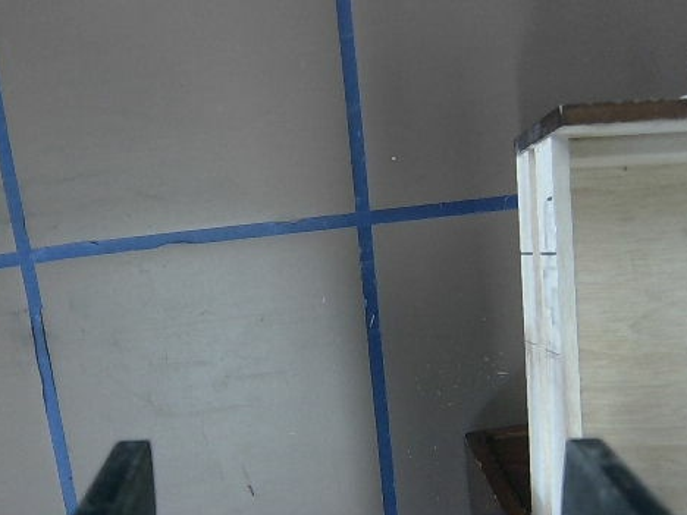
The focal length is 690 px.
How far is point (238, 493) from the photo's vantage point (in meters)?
0.494

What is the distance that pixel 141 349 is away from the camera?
477mm

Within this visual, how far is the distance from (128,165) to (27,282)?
0.110 m

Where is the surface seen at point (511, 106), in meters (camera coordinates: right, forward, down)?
(0.111, 0.463, -0.100)

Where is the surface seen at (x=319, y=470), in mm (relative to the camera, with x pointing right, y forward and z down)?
(-18, 494, 155)

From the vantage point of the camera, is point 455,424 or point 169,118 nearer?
point 169,118

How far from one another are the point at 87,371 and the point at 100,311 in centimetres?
4.6

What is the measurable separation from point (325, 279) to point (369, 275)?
3.1 cm

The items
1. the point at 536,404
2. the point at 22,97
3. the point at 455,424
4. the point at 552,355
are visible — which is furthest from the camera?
the point at 455,424

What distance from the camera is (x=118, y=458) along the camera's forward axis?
13.4 centimetres

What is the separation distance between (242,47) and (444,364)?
0.255m

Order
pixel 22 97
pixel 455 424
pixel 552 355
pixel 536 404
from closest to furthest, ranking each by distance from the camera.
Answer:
pixel 552 355 → pixel 536 404 → pixel 22 97 → pixel 455 424

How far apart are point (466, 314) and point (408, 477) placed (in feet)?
0.417

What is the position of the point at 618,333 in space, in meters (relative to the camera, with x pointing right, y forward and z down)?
(0.147, 0.373, 0.041)

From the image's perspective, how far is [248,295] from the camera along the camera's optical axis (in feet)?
1.555

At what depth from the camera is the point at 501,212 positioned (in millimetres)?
472

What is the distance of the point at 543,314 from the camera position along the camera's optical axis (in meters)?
0.347

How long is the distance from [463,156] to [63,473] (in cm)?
36.4

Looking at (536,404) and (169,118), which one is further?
(169,118)

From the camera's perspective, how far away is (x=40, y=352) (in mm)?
475

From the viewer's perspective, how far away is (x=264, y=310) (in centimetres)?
47.6

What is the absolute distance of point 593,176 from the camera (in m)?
0.369
